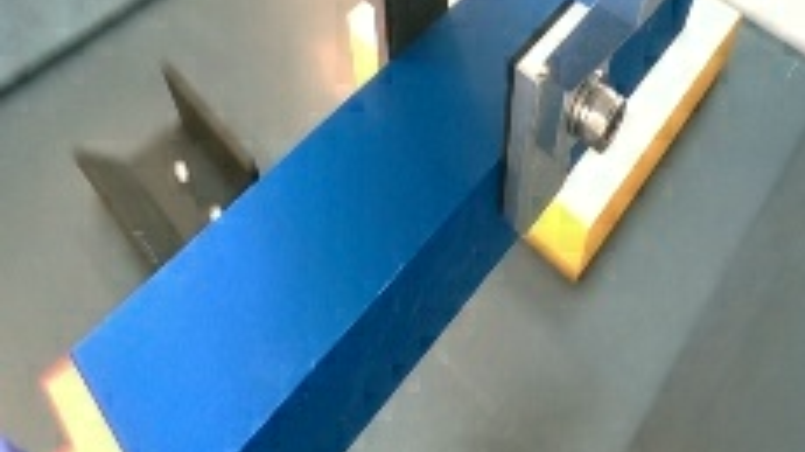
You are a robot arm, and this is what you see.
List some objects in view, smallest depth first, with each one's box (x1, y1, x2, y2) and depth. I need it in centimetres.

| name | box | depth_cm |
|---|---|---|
| black metal bracket | [74, 63, 259, 270] | 42.8 |
| yellow block | [346, 0, 382, 88] | 43.2 |

